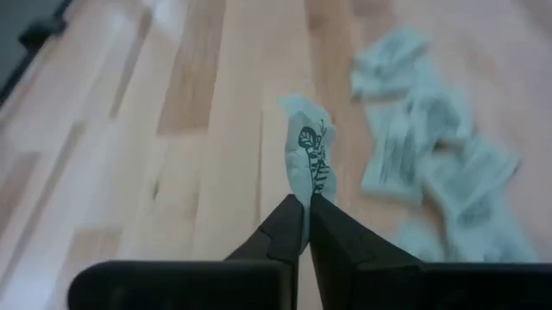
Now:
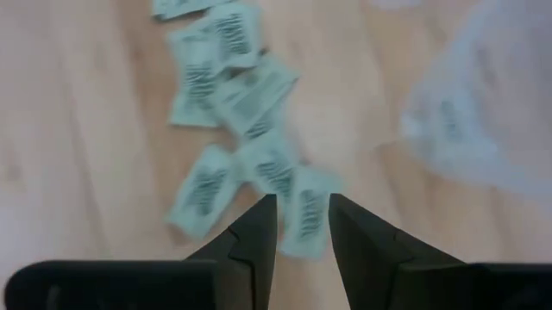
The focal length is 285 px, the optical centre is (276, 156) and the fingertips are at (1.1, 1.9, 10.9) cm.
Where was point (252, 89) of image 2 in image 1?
[464, 168]
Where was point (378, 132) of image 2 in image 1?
out of view
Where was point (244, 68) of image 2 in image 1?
[451, 141]
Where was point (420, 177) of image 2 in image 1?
out of view
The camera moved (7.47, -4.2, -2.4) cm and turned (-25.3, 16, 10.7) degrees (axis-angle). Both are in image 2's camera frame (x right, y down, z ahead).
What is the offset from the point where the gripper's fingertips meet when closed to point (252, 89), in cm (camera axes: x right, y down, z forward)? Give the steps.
In image 1: (464, 168)
Lens distortion: small
Corrected for the turn = (464, 168) rotated by (25.3, -16, -10.7) degrees = (365, 15)
Disparity in x = 365 − 252 = 113 px
Pixels from centre = 365 − 276 = 89 px
Depth = (focal length × move right − pixels from centre × move ahead) ÷ disparity = (285 × 7.47 − 89 × (-2.4)) ÷ 113 = (2128.95 − (-213.6)) ÷ 113 = 2342.55 ÷ 113 = 20.7 cm
Right of the camera = (x − centre x) × depth ÷ focal length = (252 − 276) × 20.7 ÷ 285 = -1.7 cm
Down from the camera = (y − centre y) × depth ÷ focal length = (89 − 156) × 20.7 ÷ 285 = -4.9 cm
Offset = (right, down, depth) − fingertips = (-1.7, -4.9, 20.7) − (1.1, 1.9, 10.9) = (-2.8, -6.8, 9.8) cm
Would the fingertips close on that exact spot? no
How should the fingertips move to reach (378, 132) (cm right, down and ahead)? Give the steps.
In image 1: out of view, so can't triangulate
Estimated depth ≈ 20.8 cm
Right of the camera = (x − centre x) × depth ÷ focal length = (378 − 276) × 20.8 ÷ 285 = 7.4 cm
Down from the camera = (y − centre y) × depth ÷ focal length = (132 − 156) × 20.8 ÷ 285 = -1.8 cm
Offset = (right, down, depth) − fingertips = (7.4, -1.8, 20.8) − (1.1, 1.9, 10.9) = (6.3, -3.7, 9.9) cm
Would the fingertips close on that exact spot? no
